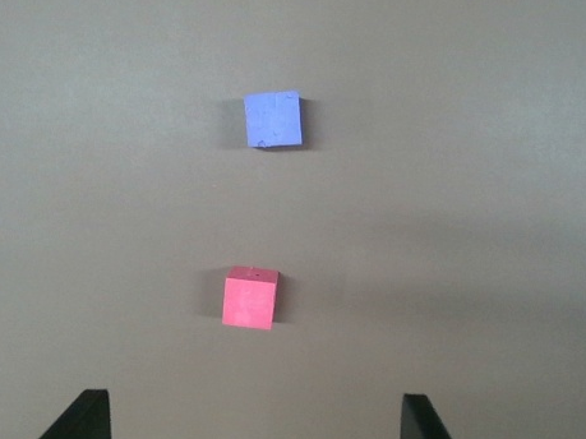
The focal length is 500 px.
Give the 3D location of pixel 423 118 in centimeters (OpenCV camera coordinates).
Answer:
(16.0, -12.5, 61.5)

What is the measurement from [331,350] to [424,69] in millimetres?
376

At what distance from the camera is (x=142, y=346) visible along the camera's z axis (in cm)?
66.0

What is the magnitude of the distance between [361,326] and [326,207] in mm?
165

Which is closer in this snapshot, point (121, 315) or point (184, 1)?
point (184, 1)

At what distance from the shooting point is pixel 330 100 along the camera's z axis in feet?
2.013

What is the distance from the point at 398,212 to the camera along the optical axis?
0.631 metres

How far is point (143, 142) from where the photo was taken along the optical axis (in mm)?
623

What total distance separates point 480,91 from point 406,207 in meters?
0.166

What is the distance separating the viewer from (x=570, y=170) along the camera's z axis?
0.621m

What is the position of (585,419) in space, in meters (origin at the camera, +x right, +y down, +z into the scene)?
(0.398, 0.272, 0.664)

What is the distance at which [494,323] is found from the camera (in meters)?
0.648

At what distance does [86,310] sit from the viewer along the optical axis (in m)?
0.654

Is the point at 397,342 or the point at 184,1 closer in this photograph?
the point at 184,1

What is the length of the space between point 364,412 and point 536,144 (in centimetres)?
41.4

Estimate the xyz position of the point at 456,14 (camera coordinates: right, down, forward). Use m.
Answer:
(0.195, -0.244, 0.598)

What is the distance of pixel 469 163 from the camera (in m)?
0.621

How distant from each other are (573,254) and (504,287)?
0.316ft

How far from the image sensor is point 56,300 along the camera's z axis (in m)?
0.652

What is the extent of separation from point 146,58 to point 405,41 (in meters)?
0.316
